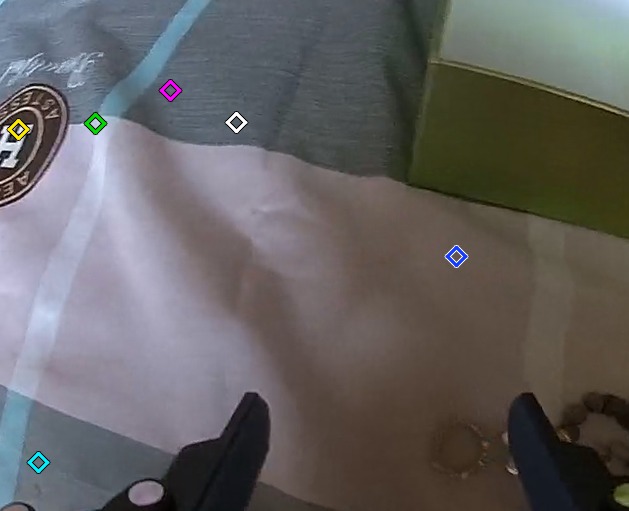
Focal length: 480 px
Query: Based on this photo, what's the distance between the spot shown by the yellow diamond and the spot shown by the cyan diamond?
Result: 176 millimetres or so.
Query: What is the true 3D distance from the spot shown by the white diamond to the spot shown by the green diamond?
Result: It comes to 76 millimetres.
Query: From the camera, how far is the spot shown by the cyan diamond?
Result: I'd estimate 161 millimetres.
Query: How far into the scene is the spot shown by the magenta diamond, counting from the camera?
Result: I'd estimate 225 millimetres.
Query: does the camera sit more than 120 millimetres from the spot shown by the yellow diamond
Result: yes
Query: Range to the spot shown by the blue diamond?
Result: 179 millimetres or so.
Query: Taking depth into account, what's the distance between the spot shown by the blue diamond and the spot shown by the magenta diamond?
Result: About 159 millimetres apart.
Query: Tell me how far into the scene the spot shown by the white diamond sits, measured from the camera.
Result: The depth is 212 millimetres.
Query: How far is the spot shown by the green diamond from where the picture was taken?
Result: About 219 millimetres from the camera.
